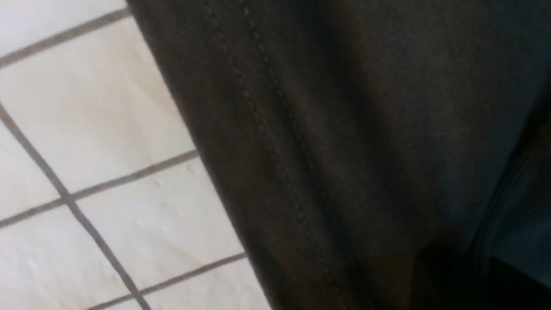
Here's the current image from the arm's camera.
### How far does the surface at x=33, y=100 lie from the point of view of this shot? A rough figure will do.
About 12 centimeters.

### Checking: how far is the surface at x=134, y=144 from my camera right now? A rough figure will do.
About 13 centimeters.

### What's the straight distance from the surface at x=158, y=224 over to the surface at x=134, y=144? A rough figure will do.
About 3 centimeters.

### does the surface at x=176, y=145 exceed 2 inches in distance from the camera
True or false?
True.

